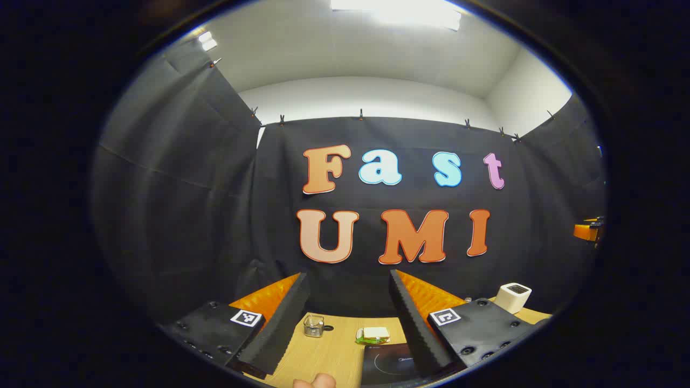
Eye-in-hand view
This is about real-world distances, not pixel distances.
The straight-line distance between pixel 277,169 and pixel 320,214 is 421 mm.
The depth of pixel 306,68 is 1498 mm.
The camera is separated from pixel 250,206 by 870 mm.
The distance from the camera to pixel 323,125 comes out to 1071 mm.
